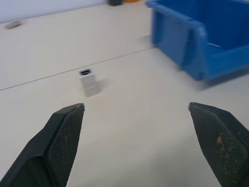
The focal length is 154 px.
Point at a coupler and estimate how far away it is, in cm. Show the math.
Pixel: (88, 81)
Opposite edges: (85, 69), (93, 95)
Size in pixels = sqrt((93 - 85)**2 + (95 - 69)**2) = 27 px
Physical size ~ 3.7 cm
Depth = focal length * physical size / size in pixels = 154 * 3.7 / 27 = 21.1 cm
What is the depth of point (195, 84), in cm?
22.8
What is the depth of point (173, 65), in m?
0.268
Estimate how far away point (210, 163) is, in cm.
7.7
